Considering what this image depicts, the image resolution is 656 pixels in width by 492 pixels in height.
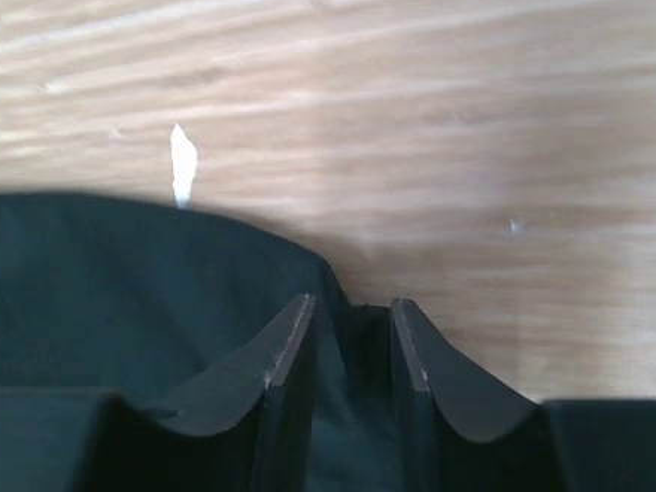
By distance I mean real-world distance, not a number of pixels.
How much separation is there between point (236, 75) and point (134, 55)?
0.046 metres

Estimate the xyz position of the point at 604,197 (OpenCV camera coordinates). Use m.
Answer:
(0.072, -0.013, 0.147)

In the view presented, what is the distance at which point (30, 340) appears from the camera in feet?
0.822

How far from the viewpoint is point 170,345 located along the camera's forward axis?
0.705 ft

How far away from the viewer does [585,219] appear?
149 millimetres

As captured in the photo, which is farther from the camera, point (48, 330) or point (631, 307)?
point (48, 330)

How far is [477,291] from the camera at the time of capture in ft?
0.540

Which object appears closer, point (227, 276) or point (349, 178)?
point (349, 178)

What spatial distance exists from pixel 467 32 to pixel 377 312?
85 mm

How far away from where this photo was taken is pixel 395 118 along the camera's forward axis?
17.1 centimetres

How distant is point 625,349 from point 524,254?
36mm

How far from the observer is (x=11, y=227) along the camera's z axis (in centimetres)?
24.9

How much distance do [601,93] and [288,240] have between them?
101 millimetres

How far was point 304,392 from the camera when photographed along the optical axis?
0.410 feet

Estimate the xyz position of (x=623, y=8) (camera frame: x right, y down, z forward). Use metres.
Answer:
(0.074, -0.059, 0.140)

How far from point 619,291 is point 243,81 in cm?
13.2

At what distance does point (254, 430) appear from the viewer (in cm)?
7.2

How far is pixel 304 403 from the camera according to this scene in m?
0.125

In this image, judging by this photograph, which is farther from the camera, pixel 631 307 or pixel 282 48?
pixel 282 48

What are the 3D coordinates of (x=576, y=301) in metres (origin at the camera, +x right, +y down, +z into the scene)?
(0.066, 0.015, 0.152)

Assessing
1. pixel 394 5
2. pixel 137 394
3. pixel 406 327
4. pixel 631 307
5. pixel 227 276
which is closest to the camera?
pixel 406 327

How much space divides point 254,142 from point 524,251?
0.094 metres

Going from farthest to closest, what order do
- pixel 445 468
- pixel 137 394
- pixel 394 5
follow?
1. pixel 137 394
2. pixel 394 5
3. pixel 445 468
